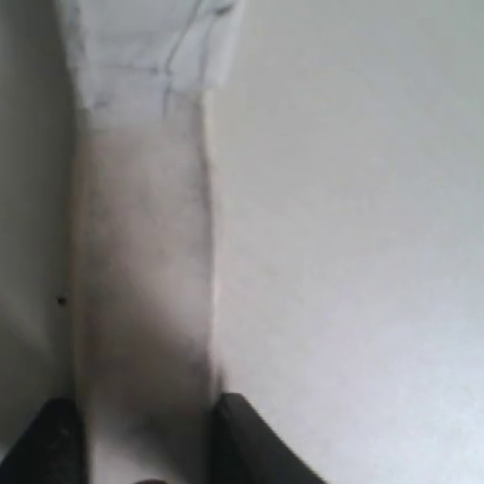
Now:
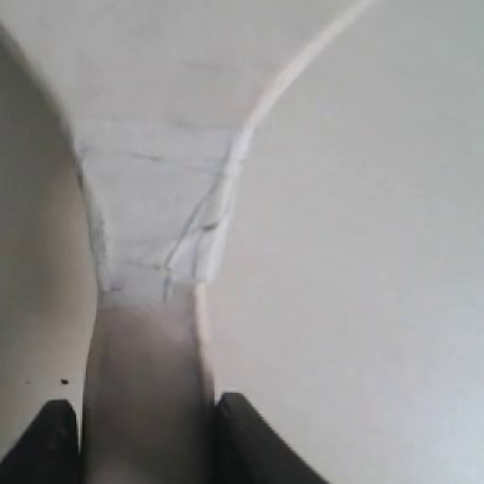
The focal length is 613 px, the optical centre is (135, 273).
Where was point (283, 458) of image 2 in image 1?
on the gripper
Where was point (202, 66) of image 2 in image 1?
out of view
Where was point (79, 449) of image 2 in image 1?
on the gripper
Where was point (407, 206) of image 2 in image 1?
out of view
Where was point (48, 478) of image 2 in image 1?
on the gripper
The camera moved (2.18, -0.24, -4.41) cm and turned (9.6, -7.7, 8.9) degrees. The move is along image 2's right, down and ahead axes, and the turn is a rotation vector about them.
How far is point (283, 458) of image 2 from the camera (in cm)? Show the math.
Match in image 1: it moves with the camera, so can't triangulate
Depth ~ 9.2 cm
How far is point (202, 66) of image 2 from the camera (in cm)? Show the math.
Match in image 1: out of view, so can't triangulate
Depth ~ 9.8 cm
